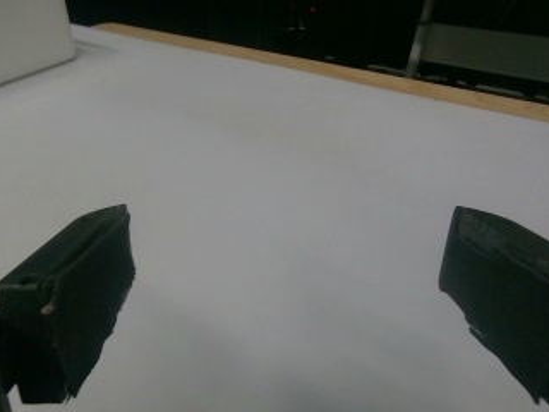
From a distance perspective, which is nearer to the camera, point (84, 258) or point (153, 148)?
point (84, 258)

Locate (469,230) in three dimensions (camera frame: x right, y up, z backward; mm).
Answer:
(42, -5, -84)

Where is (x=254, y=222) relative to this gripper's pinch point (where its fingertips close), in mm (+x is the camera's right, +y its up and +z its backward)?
(-14, -4, -127)

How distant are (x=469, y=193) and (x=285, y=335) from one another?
17.6 cm

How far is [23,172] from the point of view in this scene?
27.0 centimetres

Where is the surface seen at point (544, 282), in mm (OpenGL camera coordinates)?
(47, -13, -68)

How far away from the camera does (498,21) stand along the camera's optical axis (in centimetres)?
143.7

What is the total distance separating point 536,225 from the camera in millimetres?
248

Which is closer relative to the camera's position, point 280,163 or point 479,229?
point 479,229

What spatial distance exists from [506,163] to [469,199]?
0.220 feet

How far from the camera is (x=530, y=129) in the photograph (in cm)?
34.7

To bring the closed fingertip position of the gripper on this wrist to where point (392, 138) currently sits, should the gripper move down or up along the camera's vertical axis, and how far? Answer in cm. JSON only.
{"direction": "up", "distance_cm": 6.5}

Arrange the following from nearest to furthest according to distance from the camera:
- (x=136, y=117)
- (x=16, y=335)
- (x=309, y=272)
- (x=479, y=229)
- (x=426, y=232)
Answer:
(x=16, y=335)
(x=479, y=229)
(x=309, y=272)
(x=426, y=232)
(x=136, y=117)

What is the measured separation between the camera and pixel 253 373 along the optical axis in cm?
16.4

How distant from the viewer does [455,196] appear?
26.8 cm

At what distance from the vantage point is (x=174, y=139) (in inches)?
12.39

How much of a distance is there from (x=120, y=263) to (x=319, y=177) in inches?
8.34

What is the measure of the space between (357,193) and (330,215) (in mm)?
33

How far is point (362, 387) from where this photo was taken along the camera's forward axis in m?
0.163

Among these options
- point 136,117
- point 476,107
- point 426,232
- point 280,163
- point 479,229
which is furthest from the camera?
point 476,107

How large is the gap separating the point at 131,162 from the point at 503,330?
26.9 cm

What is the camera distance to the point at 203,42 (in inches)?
22.02

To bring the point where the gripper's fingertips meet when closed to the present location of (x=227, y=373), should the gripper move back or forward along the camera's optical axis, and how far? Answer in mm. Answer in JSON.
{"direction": "forward", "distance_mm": 51}

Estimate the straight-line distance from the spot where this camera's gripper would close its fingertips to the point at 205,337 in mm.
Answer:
91

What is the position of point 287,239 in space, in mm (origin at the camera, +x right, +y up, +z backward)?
(7, -20, -229)

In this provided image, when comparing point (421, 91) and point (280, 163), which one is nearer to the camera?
point (280, 163)

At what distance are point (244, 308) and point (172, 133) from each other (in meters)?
0.192
